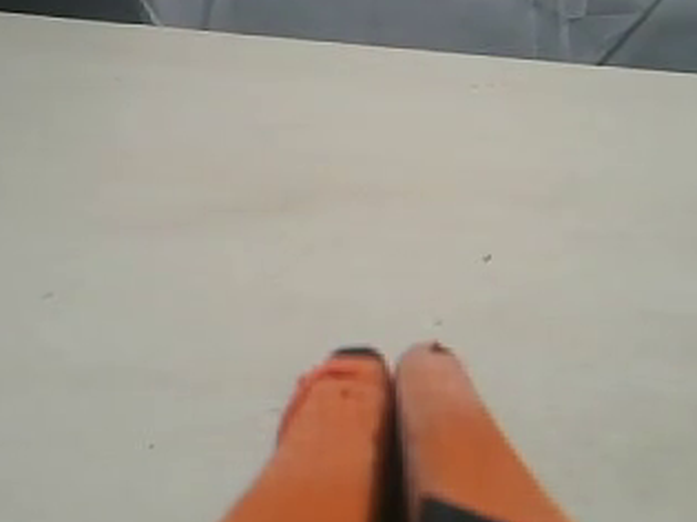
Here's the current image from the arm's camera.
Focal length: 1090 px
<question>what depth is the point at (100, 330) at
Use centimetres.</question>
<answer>Around 42.9cm.</answer>
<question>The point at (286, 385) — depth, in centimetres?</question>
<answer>About 41.0cm from the camera.</answer>
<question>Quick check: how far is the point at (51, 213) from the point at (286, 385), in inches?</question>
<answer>Straight line: 6.1in.</answer>
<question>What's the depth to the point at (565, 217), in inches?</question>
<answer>The camera is 20.6in from the point at (565, 217).</answer>
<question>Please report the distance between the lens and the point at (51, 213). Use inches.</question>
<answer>The point at (51, 213) sits about 19.5in away.</answer>
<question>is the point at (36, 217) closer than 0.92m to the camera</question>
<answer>yep</answer>
